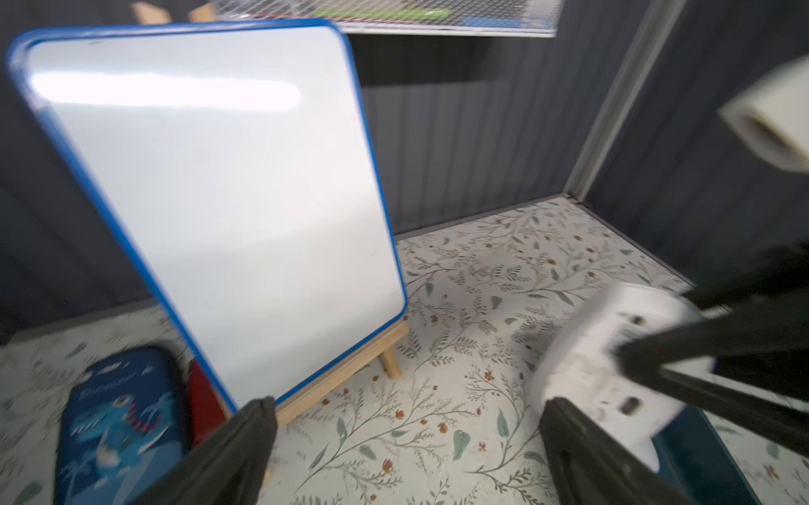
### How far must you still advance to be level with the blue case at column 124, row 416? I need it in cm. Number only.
14

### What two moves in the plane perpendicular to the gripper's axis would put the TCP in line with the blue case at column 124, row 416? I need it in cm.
31 to the left, 20 down

